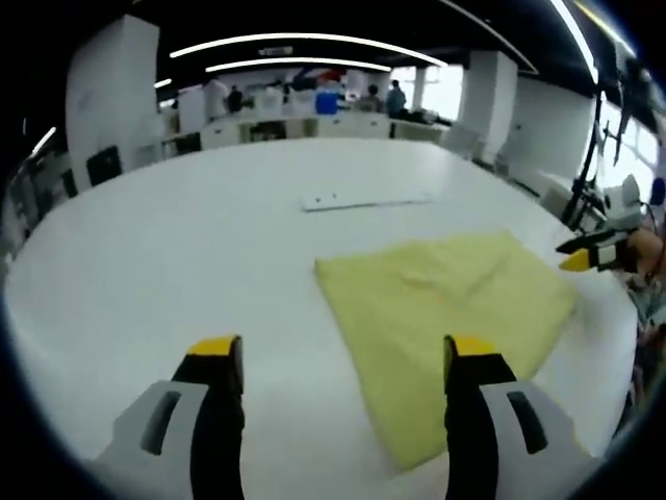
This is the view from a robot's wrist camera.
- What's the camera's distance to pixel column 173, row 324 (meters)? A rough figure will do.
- I'd estimate 0.16 meters.
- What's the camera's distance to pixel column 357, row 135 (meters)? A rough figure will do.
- I'd estimate 2.11 meters.
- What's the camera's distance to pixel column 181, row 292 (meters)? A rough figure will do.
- I'd estimate 0.19 meters.
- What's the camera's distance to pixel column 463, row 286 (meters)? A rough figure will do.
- I'd estimate 0.22 meters.
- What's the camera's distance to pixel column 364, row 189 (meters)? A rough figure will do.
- I'd estimate 0.42 meters.
